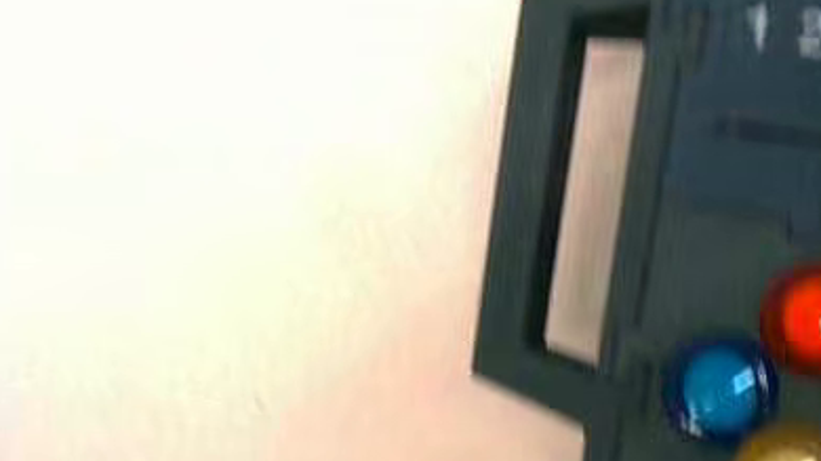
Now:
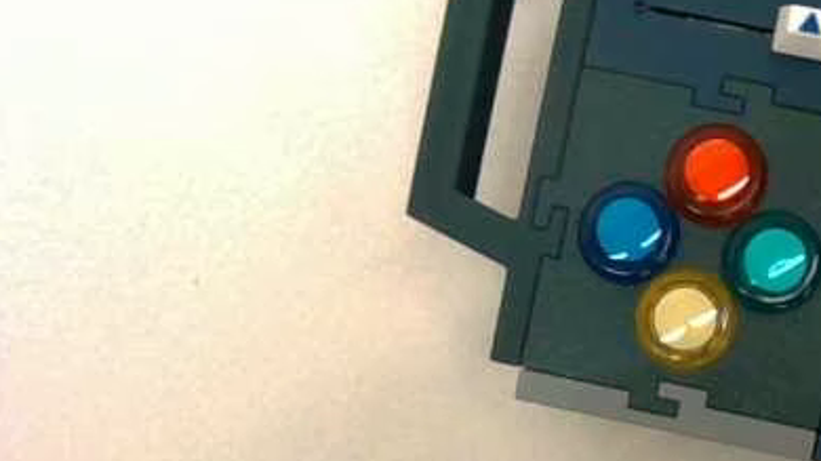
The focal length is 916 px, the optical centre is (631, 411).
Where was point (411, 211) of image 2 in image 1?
[477, 366]
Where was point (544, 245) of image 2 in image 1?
[625, 401]
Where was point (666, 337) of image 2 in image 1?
out of view
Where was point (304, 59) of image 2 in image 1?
[362, 165]
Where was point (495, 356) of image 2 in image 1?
out of view
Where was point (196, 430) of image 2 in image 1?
out of view
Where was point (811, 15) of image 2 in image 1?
out of view
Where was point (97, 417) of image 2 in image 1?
out of view
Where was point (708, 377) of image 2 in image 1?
out of view
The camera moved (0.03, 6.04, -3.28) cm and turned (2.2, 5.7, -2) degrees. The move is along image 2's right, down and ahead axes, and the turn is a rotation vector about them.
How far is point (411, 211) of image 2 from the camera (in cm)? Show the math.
Same point in image 1: (477, 366)
Lens distortion: small
Corrected for the turn = (477, 366) rotated by (-2.2, -5.7, 2) degrees = (383, 394)
Parallax in y = 394 − 211 = 183 px
Pixels from centre = 394 − 411 = -17 px
Depth = (focal length × move down − pixels from centre × move ahead) / parallax = (916 × 6.04 − (-17) × (-3.28)) / 183 = (5532.64 − 55.76) / 183 = 5476.88 / 183 = 29.9 cm
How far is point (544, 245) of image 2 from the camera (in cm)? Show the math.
Same point in image 1: (625, 401)
Lens distortion: small
Corrected for the turn = (625, 401) rotated by (-2.2, -5.7, 2) degrees = (533, 434)
Parallax in y = 434 − 245 = 189 px
Pixels from centre = 434 − 411 = 23 px
Depth = (focal length × move down − pixels from centre × move ahead) / parallax = (916 × 6.04 − 23 × (-3.28)) / 189 = (5532.64 − (-75.44)) / 189 = 5608.08 / 189 = 29.7 cm
